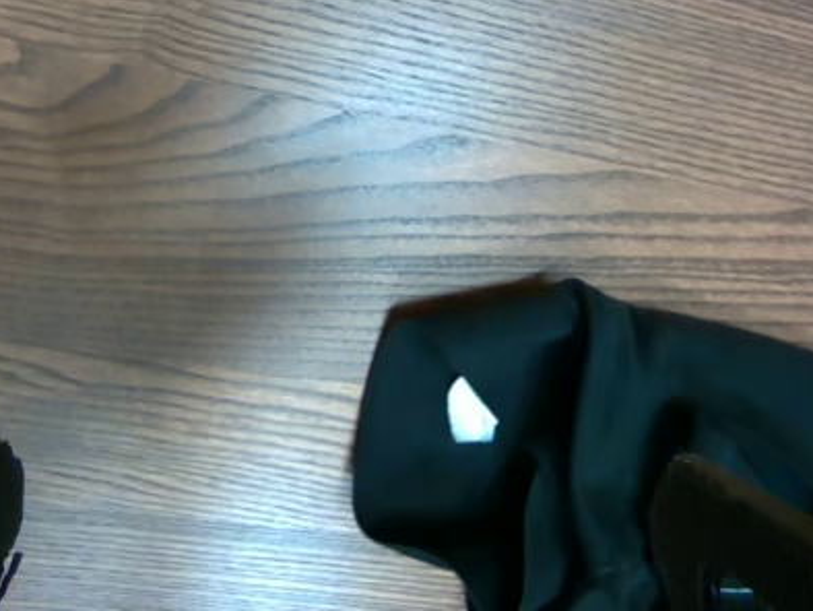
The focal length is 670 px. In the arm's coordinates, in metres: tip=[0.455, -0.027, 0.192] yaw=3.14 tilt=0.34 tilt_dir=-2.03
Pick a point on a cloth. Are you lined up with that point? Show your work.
Cloth: at (618, 384)
Spot straight below the gripper: (271, 252)
Error right in the image ≈ 0.163 m
Error up in the image ≈ -0.065 m
Image right, in the arm's axes = (cos(yaw), sin(yaw)) = (cos(3.14), sin(3.14)) = (-1.000, 0.002)
Image up, in the arm's axes = (-sin(yaw), cos(yaw)) = (-0.002, -1.000)
Move = error right · image right + error up · image up = 0.163 · (-1.000, 0.002) + (-0.065) · (-0.002, -1.000) = (-0.163, 0.065) m
Goal = tip + move = (0.455, -0.027) + (-0.163, 0.065) = (0.292, 0.038) m
Distance to move = √((-0.163)² + 0.065²) = 0.175 m
Lined up (within 0.02 m)? 0.175 ≥ 0.02, so no
